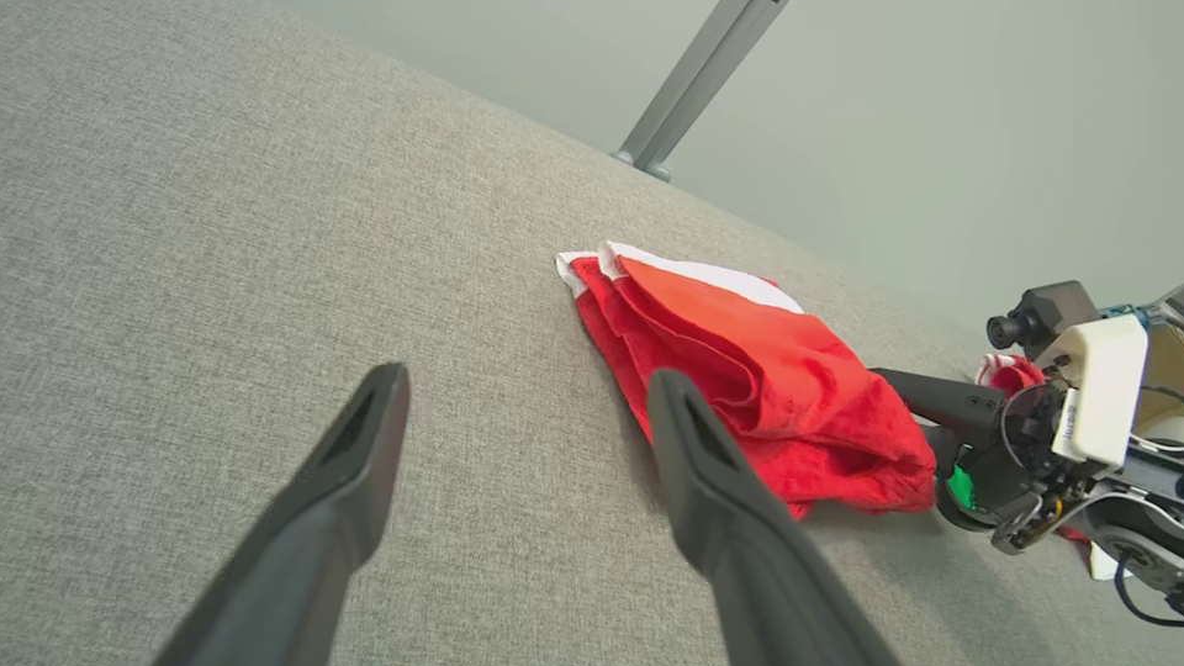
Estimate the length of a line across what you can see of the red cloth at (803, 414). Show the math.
Real size: about 19.7 cm
Edge pixels: (578, 296), (931, 482)
Apparent size = sqrt((931 - 578)^2 + (482 - 296)^2) = 399 px
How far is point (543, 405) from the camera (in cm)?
24.7
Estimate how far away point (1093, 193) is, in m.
0.752
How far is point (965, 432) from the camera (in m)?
0.315
